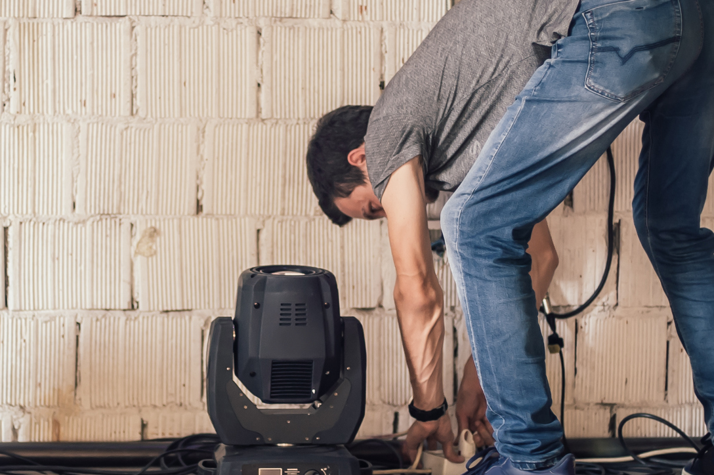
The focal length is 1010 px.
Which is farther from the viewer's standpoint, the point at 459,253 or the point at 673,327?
the point at 673,327

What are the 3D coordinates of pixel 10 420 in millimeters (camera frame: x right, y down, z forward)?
(-942, 498, 2668)

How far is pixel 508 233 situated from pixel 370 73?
0.95 metres

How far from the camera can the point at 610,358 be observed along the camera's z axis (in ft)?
9.52

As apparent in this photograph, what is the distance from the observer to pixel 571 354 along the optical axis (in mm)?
2886

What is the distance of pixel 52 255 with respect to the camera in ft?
8.77

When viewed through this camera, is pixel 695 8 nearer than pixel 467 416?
Yes

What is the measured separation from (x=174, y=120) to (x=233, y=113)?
0.16 meters

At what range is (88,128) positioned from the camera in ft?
8.80

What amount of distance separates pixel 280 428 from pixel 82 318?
2.42 ft

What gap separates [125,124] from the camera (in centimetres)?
270

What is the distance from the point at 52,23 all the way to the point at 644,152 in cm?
154

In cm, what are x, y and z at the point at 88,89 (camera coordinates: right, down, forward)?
(-72, -40, 268)

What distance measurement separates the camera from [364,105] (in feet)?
8.60

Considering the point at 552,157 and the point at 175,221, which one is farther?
the point at 175,221

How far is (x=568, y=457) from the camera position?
2098 mm

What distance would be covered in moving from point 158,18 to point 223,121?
33 cm

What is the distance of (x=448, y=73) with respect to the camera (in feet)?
7.21

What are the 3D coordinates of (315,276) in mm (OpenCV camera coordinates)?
(-96, 89, 2284)

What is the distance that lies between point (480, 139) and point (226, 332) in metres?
0.72

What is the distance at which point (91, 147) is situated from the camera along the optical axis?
8.80 ft
